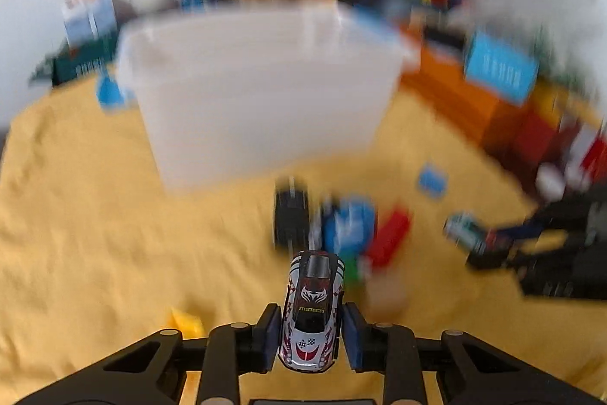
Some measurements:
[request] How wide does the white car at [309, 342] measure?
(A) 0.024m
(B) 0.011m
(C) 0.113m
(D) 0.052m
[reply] A
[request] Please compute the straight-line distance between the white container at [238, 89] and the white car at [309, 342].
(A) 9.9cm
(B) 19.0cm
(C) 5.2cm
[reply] B
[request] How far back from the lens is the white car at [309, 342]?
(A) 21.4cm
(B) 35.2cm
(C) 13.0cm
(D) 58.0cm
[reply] C
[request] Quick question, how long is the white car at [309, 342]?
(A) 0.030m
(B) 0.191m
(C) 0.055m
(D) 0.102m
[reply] C
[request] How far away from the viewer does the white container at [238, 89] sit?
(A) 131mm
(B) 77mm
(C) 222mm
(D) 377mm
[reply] C
